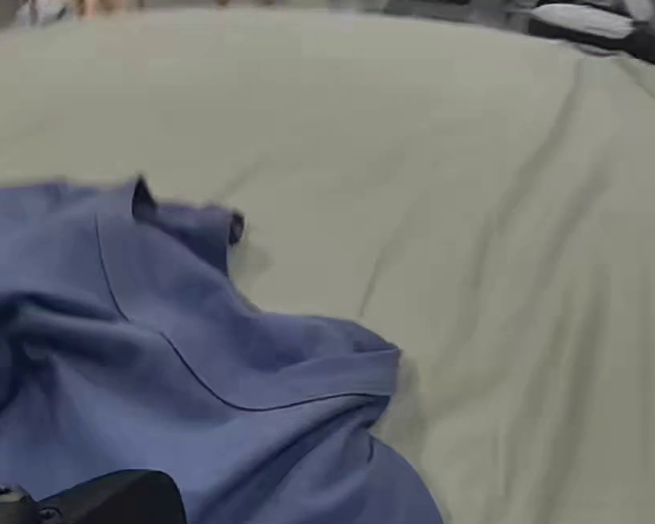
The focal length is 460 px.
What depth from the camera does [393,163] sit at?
1.091 ft

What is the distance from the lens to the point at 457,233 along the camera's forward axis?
0.269m

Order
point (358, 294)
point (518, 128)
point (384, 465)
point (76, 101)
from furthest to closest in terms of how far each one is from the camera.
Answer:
point (76, 101), point (518, 128), point (358, 294), point (384, 465)

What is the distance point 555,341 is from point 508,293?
38 mm

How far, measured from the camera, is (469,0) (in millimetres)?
3018

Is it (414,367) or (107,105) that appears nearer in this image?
(414,367)

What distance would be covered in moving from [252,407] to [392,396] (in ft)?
0.190

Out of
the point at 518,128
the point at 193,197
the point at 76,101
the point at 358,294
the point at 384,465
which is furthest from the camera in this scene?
the point at 76,101

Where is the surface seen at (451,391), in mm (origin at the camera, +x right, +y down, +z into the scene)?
(52, 57, 187)

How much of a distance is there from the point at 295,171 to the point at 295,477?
0.728ft

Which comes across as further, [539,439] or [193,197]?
[193,197]

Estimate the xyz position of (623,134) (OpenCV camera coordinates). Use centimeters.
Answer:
(29.9, -13.6, 38.9)

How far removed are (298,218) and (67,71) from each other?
530 millimetres

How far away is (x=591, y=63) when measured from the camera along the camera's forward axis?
1.952 feet

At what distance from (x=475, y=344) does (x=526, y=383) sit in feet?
0.101

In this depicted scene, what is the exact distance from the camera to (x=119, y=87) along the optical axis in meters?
0.488

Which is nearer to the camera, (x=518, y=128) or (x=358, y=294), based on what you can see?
(x=358, y=294)

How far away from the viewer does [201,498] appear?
14.4 centimetres

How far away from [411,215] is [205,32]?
0.568 metres

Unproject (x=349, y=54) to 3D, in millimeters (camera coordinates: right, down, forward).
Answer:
(19, -265, 547)

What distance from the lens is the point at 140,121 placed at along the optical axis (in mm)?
406

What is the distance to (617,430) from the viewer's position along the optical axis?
0.537 feet

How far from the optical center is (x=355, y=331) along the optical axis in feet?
0.654
